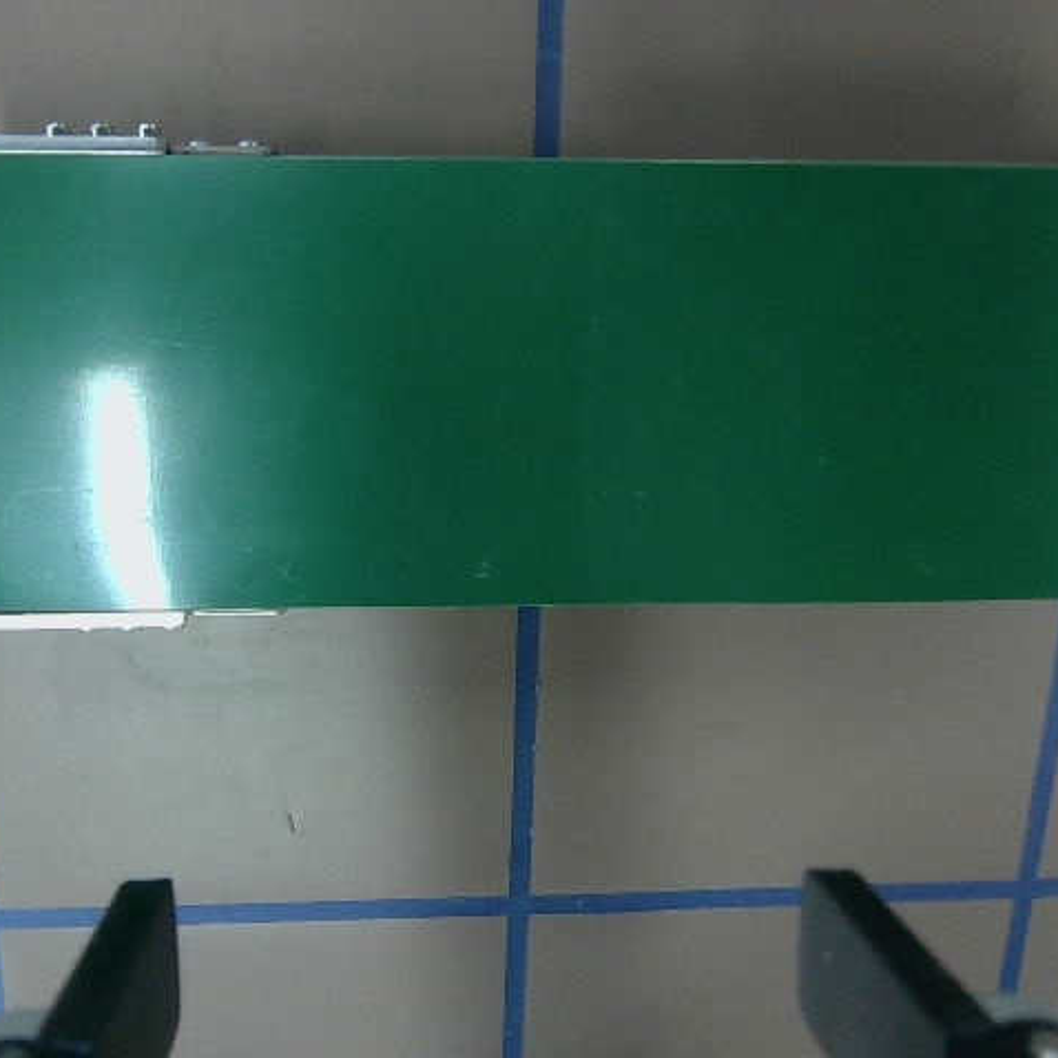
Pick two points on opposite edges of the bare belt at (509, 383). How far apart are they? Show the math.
True span ~ 14.8 cm
Endpoints: (509, 160), (509, 605)
Apparent span = 605 - 160 = 445 px
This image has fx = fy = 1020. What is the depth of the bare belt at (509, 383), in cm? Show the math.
Depth = focal length * true span / apparent span = 1020 * 14.8 / 445 = 33.9 cm
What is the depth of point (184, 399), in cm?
34.0
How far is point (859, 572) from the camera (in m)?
0.363
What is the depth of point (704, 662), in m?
0.444
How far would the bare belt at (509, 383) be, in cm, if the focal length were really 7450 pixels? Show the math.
Depth = focal length * true span / apparent span = 7450 * 14.8 / 445 = 247.8 cm
